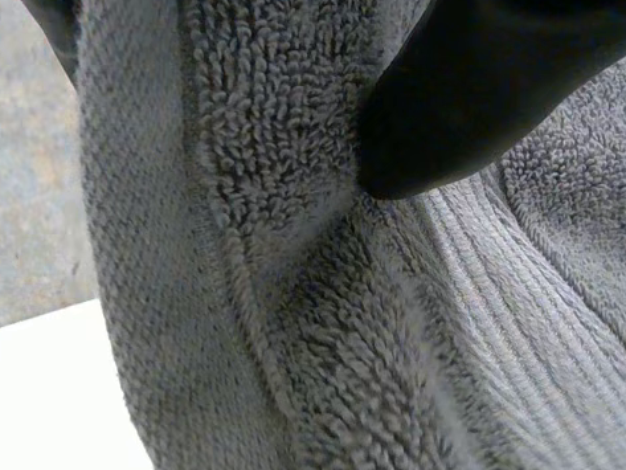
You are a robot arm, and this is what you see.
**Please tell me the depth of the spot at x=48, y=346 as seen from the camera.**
Roughly 47.0 centimeters

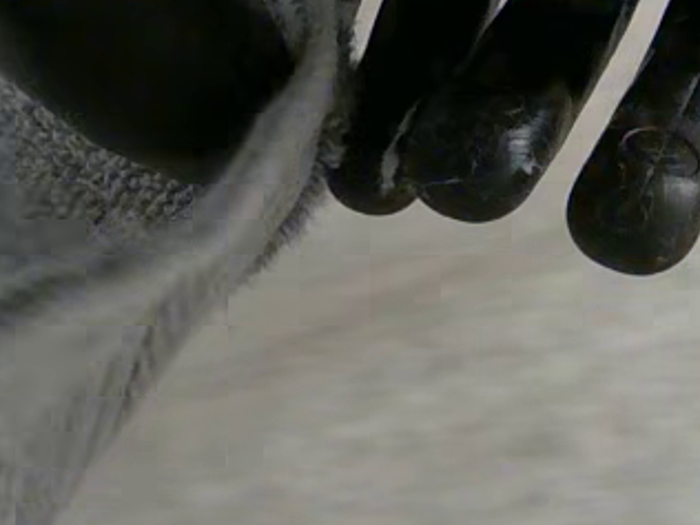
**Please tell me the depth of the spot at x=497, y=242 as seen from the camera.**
Roughly 60.6 centimeters

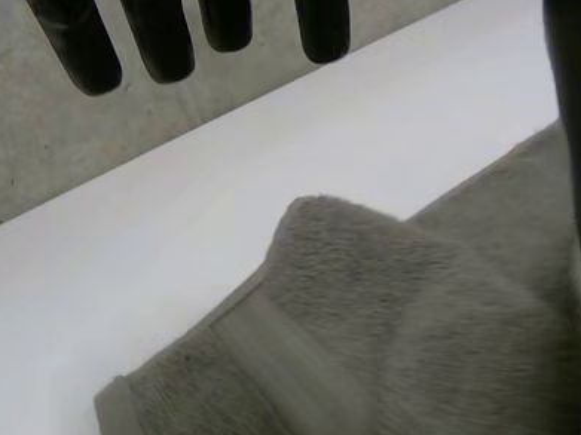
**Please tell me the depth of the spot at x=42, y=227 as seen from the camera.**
Roughly 55.5 centimeters

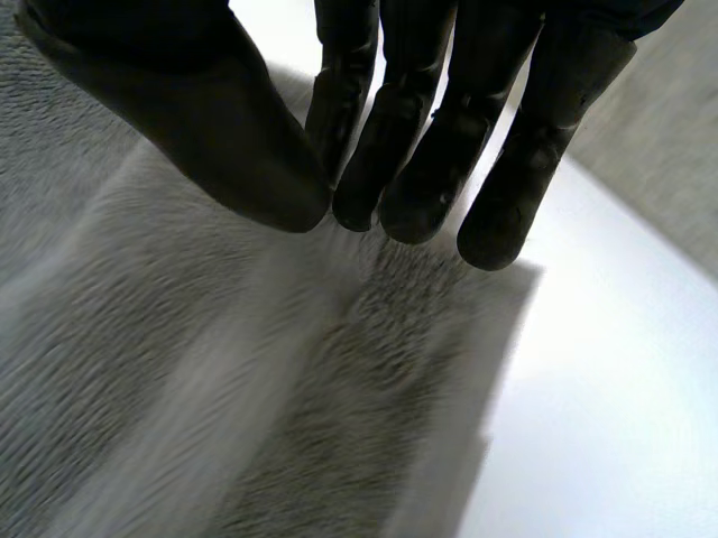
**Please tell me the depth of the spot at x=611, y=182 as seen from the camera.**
Roughly 59.2 centimeters

